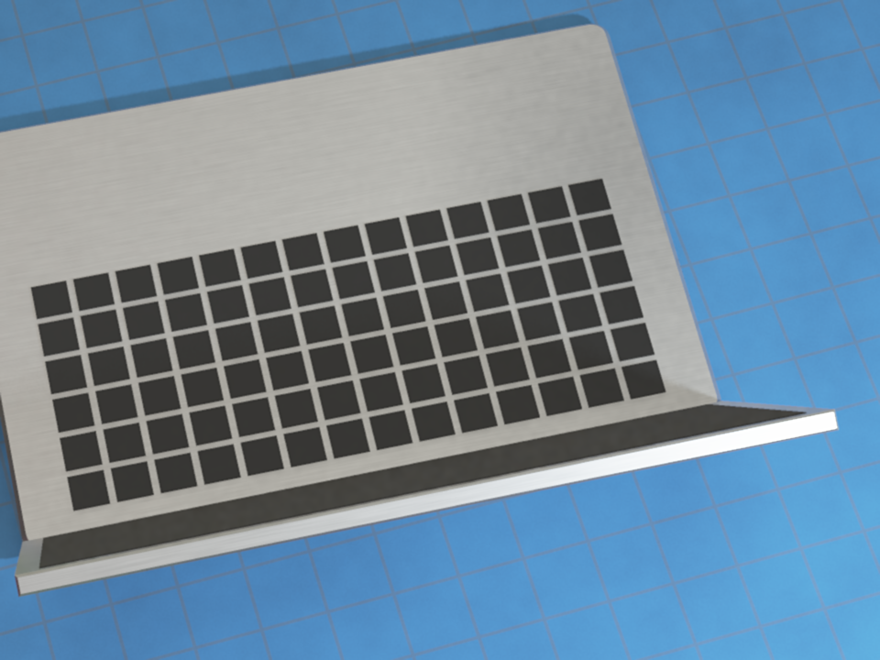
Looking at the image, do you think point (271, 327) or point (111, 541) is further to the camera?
point (271, 327)

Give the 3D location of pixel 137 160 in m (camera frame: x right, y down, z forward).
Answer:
(-0.138, -0.077, 1.332)

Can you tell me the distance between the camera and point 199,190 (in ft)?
4.348

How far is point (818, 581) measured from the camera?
1.256 metres

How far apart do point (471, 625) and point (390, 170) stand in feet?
0.723

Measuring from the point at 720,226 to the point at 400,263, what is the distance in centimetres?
15.0

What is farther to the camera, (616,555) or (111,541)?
(616,555)

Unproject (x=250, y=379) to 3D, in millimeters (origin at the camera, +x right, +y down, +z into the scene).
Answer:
(-83, 22, 1280)

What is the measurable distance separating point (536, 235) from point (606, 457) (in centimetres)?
25.3

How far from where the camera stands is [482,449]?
1.257 meters

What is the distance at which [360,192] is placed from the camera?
1.327m

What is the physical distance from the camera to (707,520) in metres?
1.269

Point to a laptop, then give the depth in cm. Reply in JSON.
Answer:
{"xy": [343, 308], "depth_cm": 129.8}

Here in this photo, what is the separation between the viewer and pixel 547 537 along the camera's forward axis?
1263mm

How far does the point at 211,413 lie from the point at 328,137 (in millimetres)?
150

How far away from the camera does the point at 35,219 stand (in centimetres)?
131.6

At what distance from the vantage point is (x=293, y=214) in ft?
4.332
